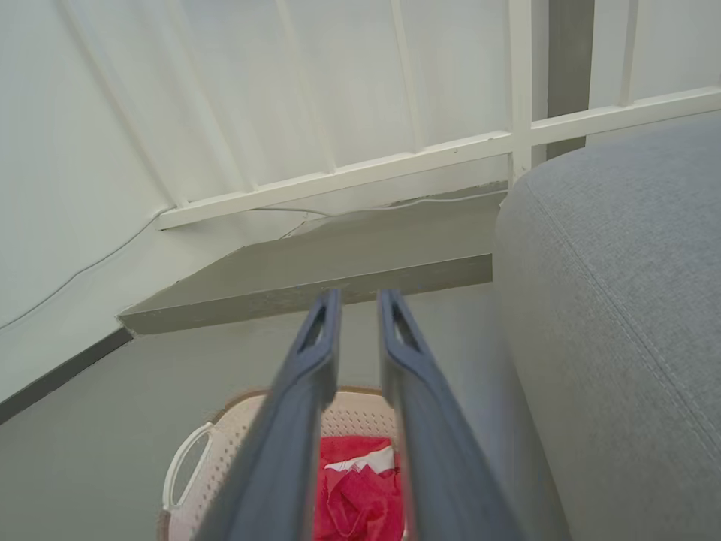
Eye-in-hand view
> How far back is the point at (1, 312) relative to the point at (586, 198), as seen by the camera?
About 390 mm.
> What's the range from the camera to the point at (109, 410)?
About 748 mm.
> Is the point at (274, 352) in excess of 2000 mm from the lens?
Nope.
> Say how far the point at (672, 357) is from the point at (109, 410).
About 922 mm.
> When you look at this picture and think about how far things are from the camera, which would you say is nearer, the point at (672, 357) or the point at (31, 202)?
The point at (672, 357).
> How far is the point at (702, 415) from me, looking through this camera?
About 188 mm.
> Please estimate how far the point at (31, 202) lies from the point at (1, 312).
About 251 mm.
